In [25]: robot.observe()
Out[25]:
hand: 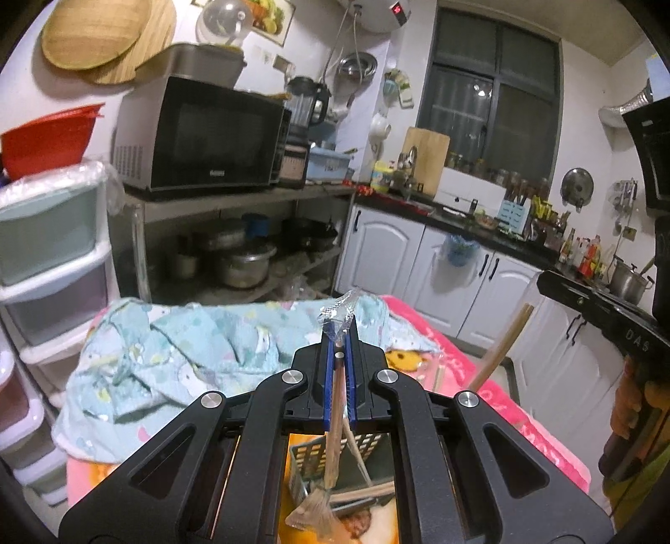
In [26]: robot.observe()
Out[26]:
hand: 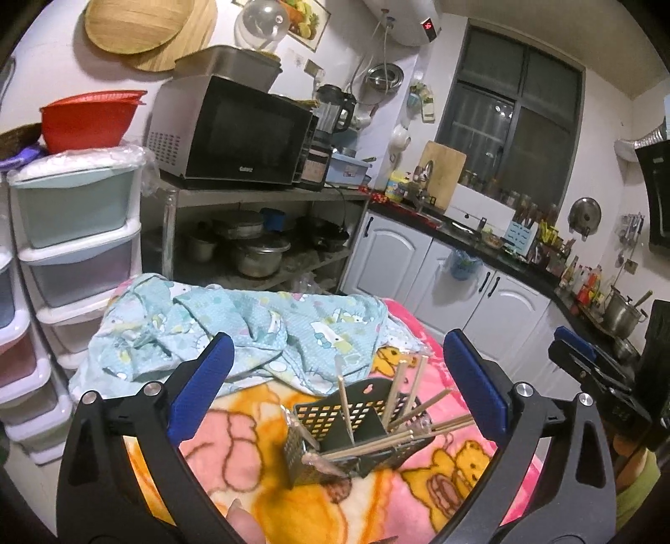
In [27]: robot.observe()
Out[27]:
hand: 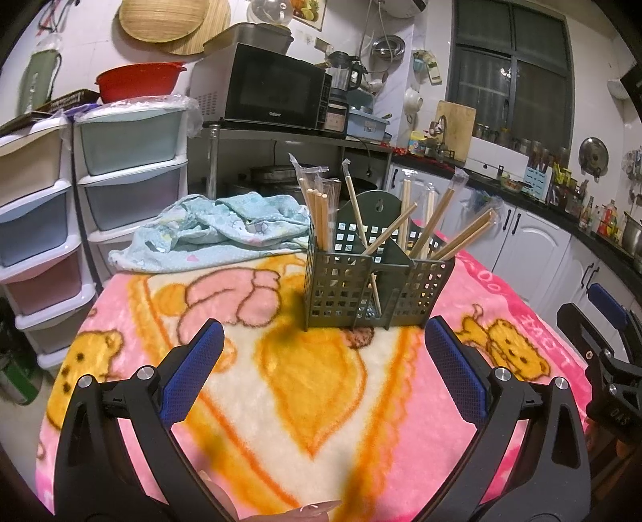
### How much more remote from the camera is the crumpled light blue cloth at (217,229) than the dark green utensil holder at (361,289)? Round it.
15 centimetres

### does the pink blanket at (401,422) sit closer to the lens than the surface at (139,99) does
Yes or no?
yes

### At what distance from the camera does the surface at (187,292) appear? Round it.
32 centimetres

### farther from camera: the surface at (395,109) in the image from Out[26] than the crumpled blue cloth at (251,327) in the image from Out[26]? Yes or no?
yes

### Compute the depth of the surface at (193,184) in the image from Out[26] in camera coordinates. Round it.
55 centimetres

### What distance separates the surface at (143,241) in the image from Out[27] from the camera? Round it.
37 centimetres

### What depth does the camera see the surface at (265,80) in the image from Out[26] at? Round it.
55 centimetres

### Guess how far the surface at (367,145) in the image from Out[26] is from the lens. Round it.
168 centimetres

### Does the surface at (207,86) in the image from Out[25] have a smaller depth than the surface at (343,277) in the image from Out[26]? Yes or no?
yes

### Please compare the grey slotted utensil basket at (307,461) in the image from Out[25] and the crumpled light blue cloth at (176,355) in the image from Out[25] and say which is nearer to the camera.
the grey slotted utensil basket

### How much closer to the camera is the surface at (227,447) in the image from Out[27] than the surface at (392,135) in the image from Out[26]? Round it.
144 centimetres

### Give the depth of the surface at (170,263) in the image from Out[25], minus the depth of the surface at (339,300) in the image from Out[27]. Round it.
49 centimetres

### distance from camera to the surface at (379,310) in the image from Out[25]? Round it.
65 centimetres

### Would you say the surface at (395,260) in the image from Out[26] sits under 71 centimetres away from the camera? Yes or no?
no

